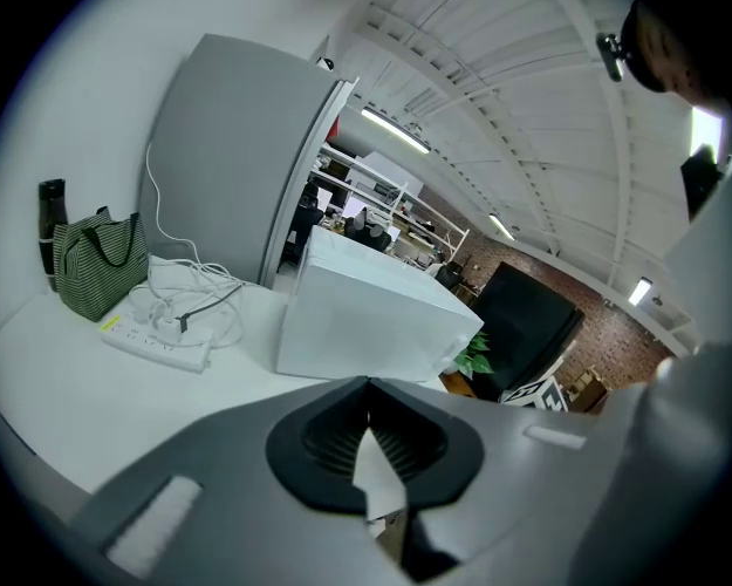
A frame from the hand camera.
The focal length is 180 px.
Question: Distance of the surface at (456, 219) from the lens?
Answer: 4.806 meters.

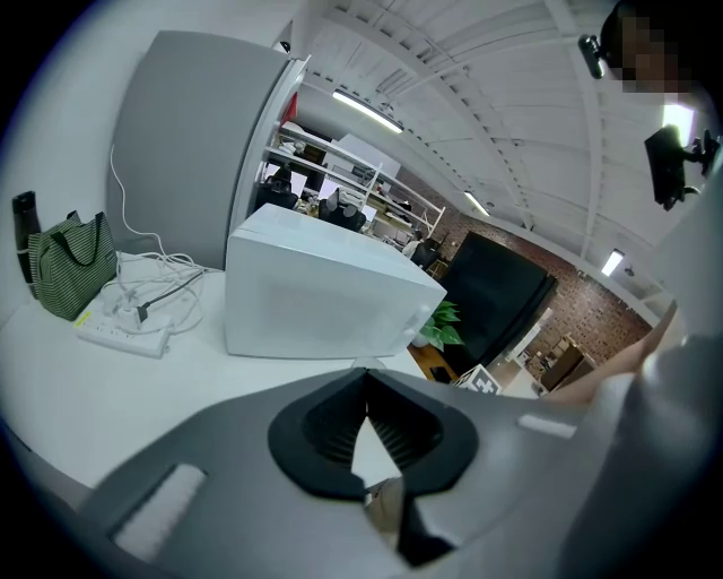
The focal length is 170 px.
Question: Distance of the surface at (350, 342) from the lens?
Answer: 0.377 meters.

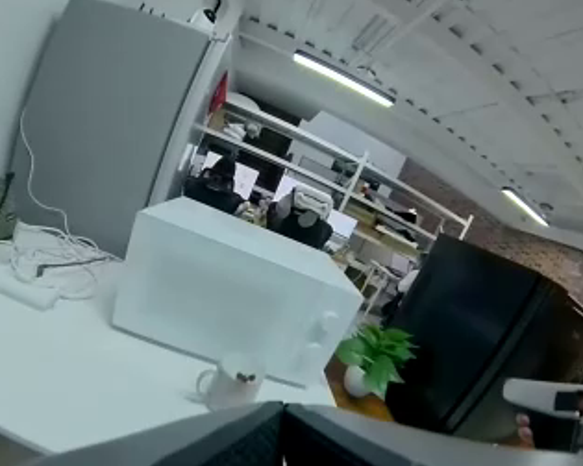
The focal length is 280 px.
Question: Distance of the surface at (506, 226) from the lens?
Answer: 5.066 meters.

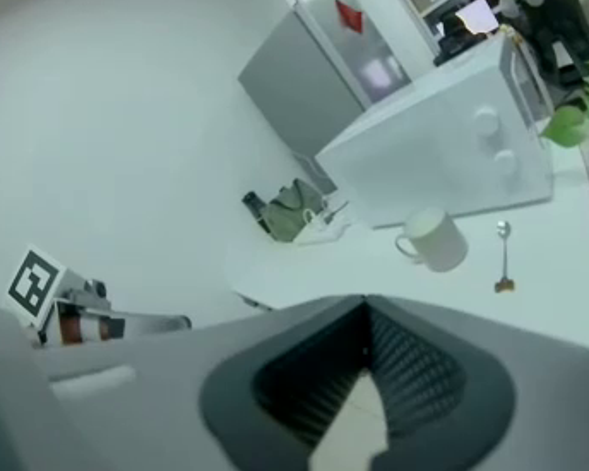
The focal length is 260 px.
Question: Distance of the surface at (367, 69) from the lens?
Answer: 0.845 meters.

